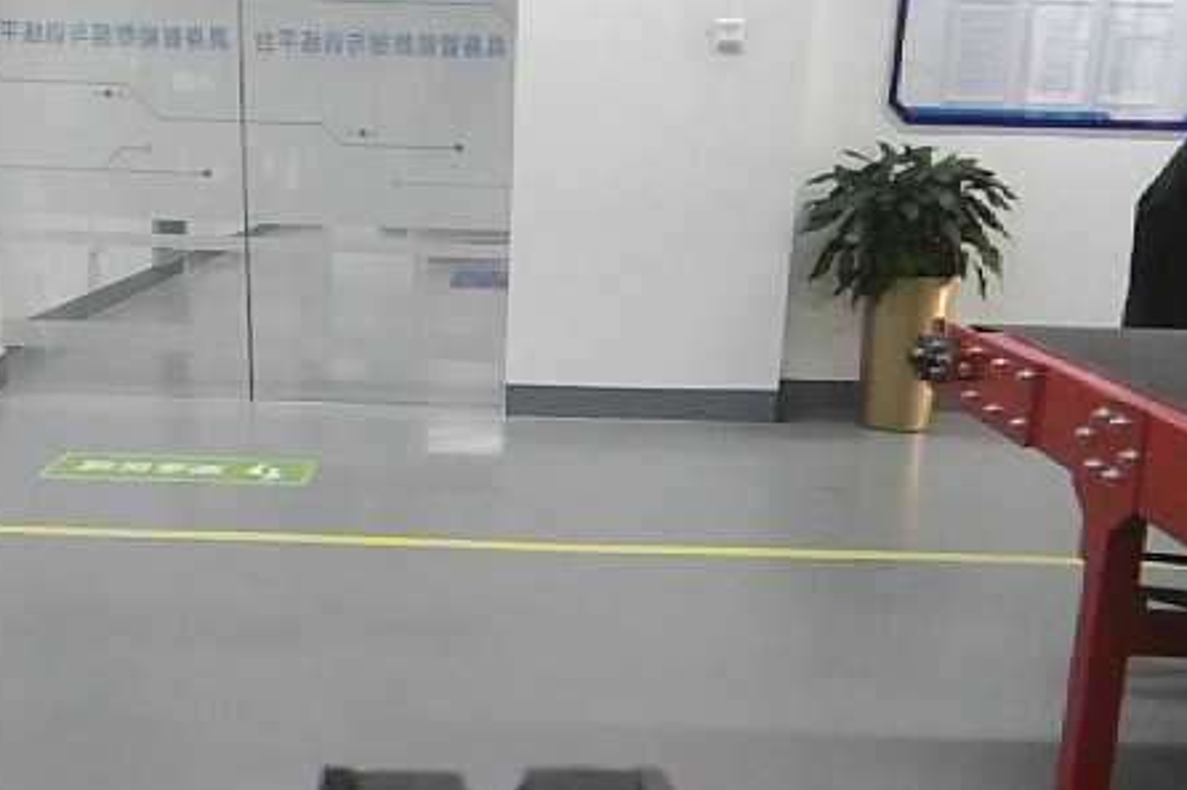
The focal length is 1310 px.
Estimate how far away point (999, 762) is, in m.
2.144
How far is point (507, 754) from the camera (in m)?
2.124
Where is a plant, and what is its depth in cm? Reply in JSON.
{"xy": [908, 211], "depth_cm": 417.2}
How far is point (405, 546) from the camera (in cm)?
313.8
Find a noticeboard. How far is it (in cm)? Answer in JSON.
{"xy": [1044, 57], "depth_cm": 441.2}
